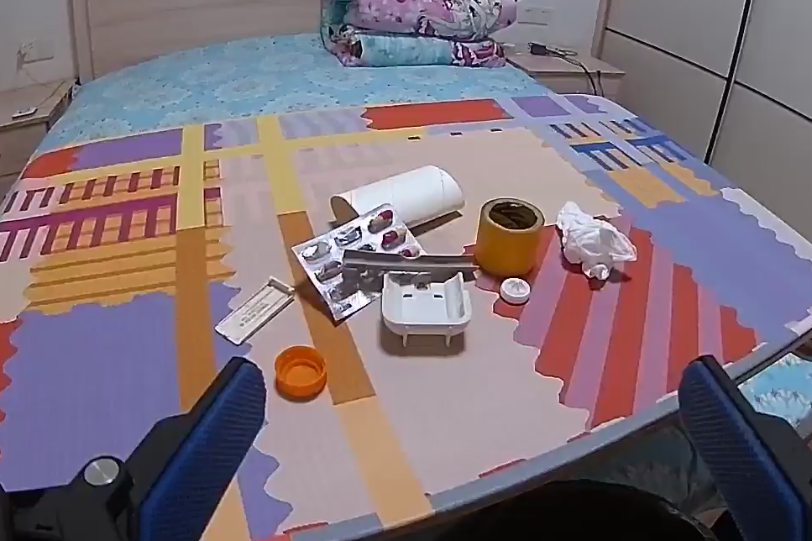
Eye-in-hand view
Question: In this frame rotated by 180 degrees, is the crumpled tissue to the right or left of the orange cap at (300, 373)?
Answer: left

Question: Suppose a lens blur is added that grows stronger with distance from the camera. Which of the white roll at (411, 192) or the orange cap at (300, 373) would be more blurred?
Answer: the white roll

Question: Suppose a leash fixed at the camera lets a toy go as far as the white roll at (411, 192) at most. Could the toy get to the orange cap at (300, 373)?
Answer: yes

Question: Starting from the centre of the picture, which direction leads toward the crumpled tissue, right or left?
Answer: right

